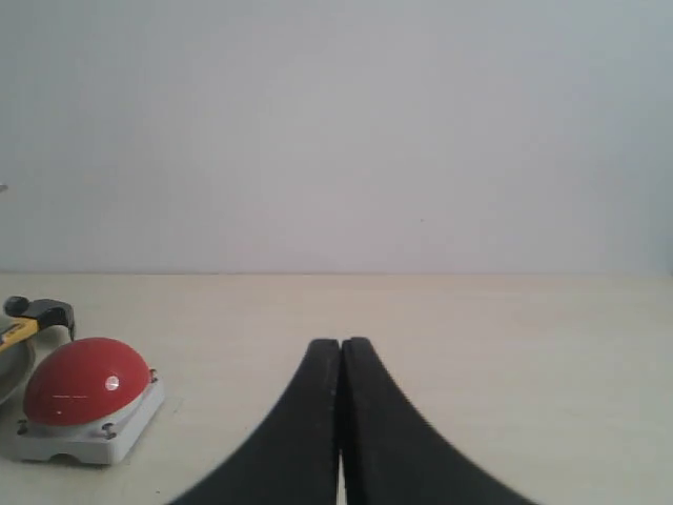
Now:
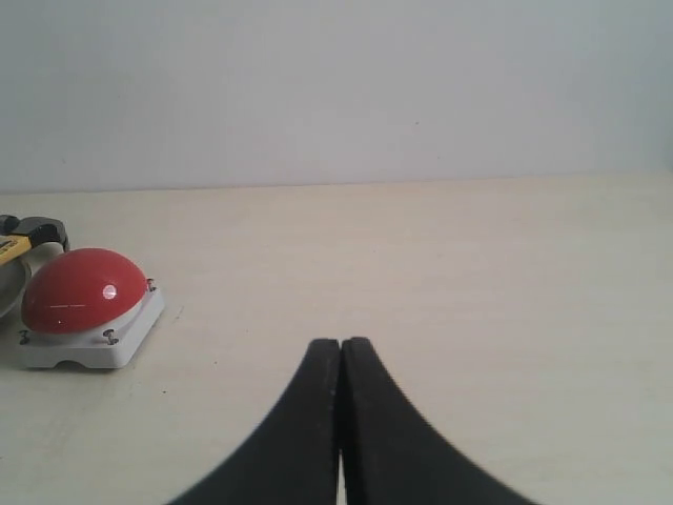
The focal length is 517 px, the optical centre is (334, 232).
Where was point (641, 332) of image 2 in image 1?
[646, 447]
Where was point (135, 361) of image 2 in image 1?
[130, 456]
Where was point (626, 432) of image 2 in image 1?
out of view
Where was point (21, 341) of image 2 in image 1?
[19, 431]
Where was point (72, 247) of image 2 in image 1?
[78, 333]
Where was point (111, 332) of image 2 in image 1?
[110, 426]
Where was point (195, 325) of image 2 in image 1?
[193, 420]
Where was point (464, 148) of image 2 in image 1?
[466, 246]
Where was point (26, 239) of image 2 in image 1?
[35, 322]
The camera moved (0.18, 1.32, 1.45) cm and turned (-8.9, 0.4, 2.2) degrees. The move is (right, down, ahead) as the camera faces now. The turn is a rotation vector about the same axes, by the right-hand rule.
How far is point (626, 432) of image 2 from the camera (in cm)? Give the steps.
In image 1: out of view, so can't triangulate
Depth ≈ 33.1 cm
